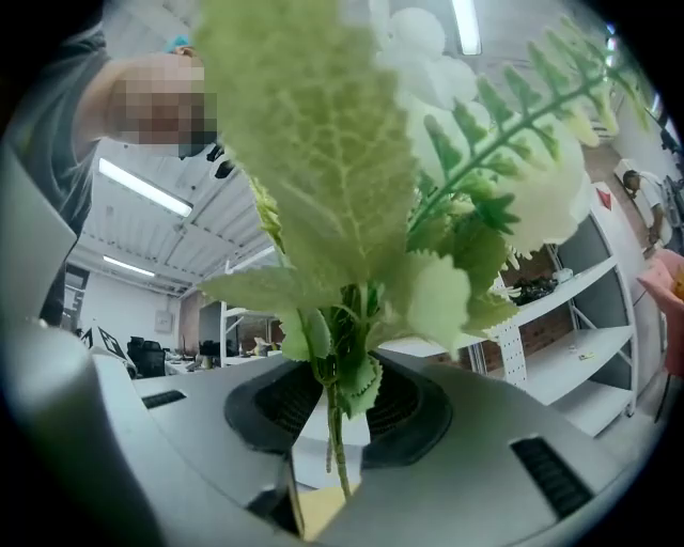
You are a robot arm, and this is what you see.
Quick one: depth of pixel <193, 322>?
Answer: The depth is 294.6 cm.
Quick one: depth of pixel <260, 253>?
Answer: The depth is 128.2 cm.
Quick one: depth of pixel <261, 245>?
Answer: The depth is 228.5 cm.
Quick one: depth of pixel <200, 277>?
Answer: The depth is 342.5 cm.
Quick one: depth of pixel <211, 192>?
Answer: The depth is 161.3 cm.
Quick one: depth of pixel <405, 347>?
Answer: The depth is 65.2 cm.
